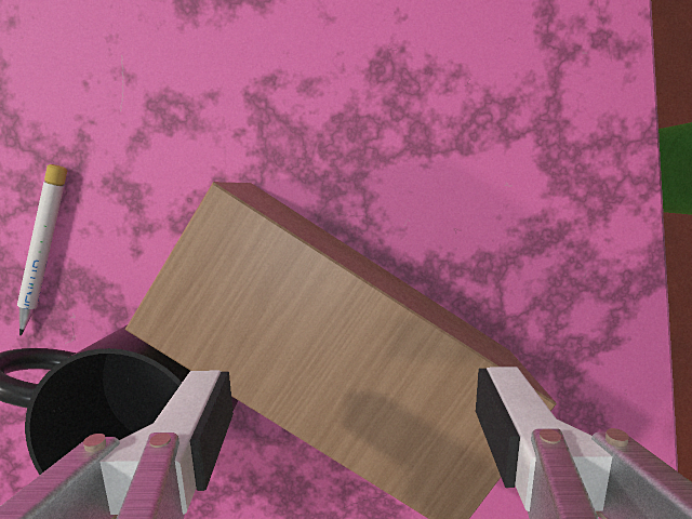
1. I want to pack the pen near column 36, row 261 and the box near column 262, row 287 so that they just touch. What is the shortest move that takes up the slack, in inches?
2.7
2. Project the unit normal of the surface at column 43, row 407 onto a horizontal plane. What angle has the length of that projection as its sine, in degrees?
90
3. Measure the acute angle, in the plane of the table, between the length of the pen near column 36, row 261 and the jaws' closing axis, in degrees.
72
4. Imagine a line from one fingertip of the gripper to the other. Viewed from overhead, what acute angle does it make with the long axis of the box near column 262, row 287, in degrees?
34
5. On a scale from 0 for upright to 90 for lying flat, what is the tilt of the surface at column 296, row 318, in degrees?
90
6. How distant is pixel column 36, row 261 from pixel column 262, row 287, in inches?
5.3
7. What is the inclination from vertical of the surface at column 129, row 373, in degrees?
90
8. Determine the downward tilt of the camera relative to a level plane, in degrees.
82
